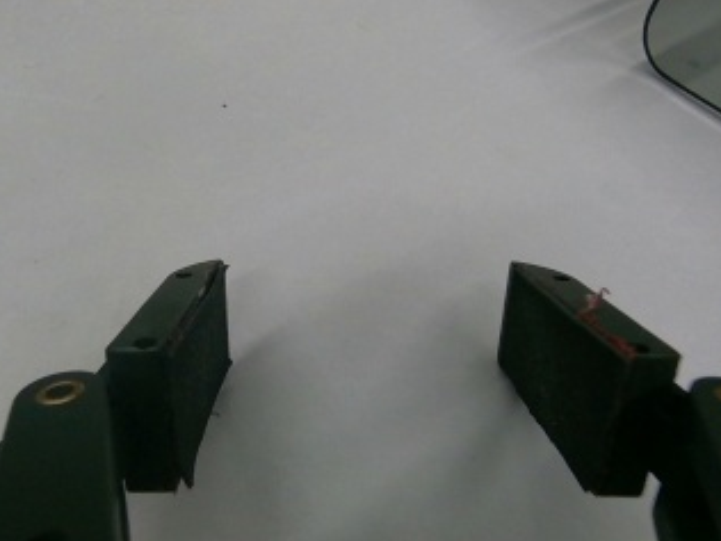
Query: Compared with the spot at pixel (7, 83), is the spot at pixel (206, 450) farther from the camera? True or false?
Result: false
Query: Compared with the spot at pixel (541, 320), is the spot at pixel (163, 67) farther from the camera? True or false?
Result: true
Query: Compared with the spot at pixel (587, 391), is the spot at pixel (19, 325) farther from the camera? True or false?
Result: true
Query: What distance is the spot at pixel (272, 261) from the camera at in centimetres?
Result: 12.2 centimeters
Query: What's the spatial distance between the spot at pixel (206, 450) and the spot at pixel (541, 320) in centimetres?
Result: 6.9 centimeters
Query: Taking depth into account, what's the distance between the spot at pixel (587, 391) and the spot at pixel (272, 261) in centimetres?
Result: 7.5 centimeters
